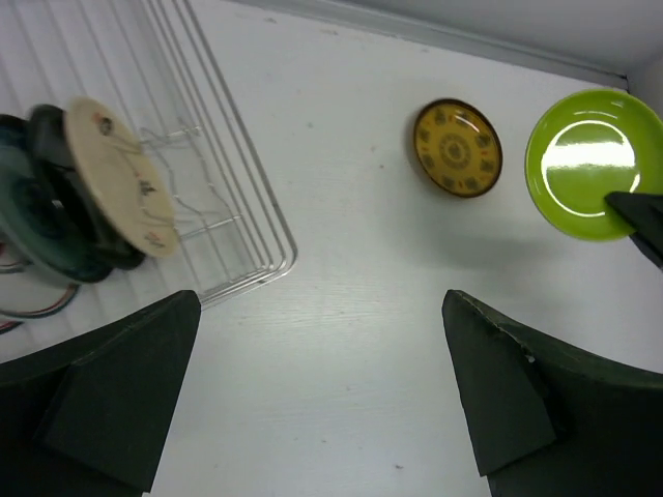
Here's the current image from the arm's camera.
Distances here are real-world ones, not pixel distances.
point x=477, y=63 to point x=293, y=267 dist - 44.1 cm
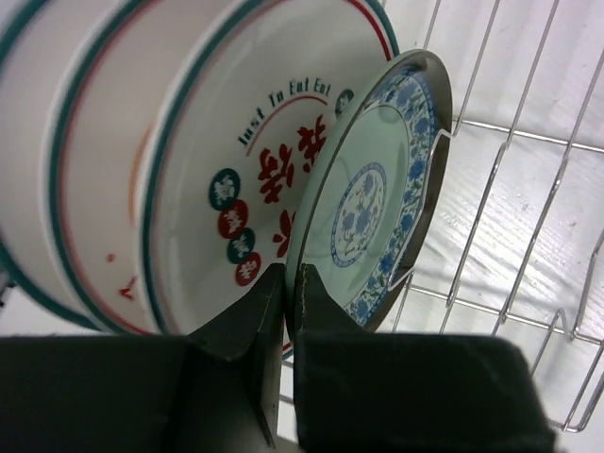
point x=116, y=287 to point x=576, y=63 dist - 26.5 cm
